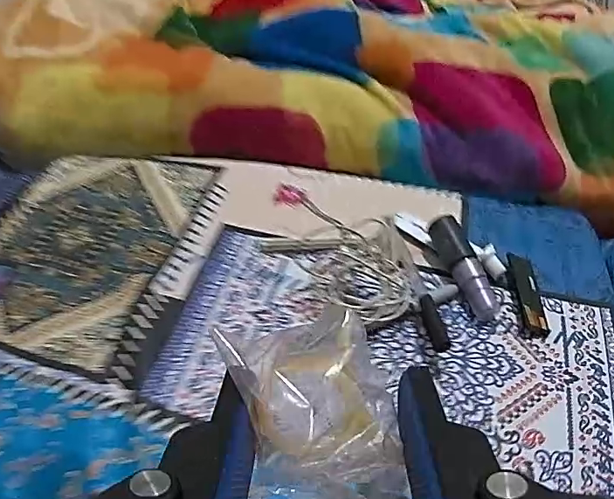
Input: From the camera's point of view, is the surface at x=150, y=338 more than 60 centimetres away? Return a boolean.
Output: false
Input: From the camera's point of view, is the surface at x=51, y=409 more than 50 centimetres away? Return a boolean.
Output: false
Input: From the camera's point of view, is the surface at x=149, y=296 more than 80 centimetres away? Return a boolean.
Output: false
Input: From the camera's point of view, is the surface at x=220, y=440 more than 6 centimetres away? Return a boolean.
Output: true
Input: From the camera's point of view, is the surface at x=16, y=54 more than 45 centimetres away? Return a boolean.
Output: true
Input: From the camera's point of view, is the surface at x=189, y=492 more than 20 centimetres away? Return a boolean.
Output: false
